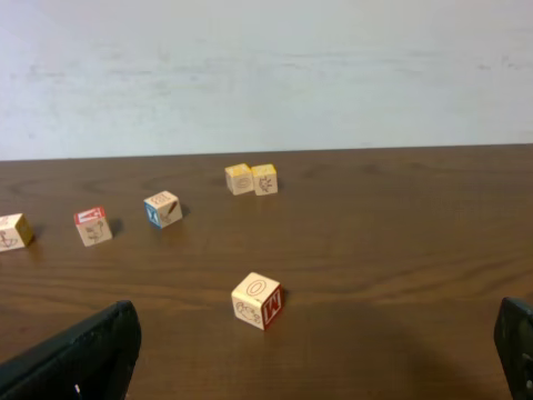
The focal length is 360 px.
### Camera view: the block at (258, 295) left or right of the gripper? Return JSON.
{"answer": "left"}

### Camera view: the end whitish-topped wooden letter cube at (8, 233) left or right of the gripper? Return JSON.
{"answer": "left"}

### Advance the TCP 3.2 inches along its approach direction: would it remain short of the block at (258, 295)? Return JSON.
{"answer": true}

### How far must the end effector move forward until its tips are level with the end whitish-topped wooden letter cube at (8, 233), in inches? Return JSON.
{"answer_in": 10.3}

